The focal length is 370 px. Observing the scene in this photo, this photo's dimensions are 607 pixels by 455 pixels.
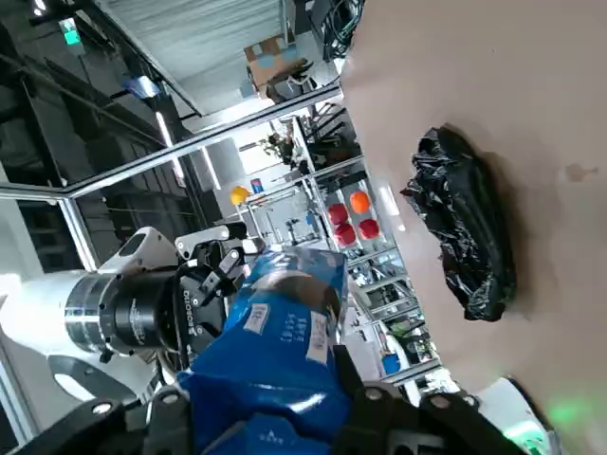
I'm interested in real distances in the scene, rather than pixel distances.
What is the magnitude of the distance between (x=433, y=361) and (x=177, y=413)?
63.12 inches

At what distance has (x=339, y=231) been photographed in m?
1.326

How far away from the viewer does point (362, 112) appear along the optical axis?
1.244m

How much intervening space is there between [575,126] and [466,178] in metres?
0.193

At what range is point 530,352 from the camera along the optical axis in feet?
2.291

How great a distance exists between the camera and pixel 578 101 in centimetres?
39.1

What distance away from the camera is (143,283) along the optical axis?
0.292 m

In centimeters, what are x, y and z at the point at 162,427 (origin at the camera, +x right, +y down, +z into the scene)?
(-3.4, 4.8, 8.8)

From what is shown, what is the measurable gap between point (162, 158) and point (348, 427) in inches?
58.55

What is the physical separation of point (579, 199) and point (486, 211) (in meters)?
0.163

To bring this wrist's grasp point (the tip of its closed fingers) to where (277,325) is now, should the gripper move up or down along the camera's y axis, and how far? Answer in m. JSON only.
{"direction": "up", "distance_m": 0.018}

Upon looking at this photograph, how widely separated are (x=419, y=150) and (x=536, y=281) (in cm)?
33.5

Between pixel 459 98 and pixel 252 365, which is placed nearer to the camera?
pixel 252 365

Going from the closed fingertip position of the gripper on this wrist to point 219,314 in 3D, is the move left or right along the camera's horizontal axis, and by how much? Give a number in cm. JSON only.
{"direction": "left", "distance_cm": 5.7}

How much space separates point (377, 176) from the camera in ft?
4.479

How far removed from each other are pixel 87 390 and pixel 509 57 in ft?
1.968

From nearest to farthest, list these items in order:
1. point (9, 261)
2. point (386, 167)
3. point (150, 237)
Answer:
point (150, 237) → point (386, 167) → point (9, 261)

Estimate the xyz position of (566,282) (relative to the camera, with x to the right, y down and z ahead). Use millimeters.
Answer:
(371, 75, 516)

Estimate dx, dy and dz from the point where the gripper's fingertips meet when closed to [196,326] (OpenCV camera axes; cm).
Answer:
(-7.4, 2.0, 12.6)

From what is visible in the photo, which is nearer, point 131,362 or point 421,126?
point 131,362

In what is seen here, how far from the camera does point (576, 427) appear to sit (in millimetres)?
639

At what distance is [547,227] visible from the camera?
0.514m

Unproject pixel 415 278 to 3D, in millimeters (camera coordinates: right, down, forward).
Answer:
(413, 183, 1364)

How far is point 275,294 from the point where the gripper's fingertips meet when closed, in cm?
2.7

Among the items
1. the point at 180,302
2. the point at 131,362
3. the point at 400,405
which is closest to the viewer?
the point at 400,405

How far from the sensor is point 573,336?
0.547 metres

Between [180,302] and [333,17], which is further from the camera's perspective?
[333,17]
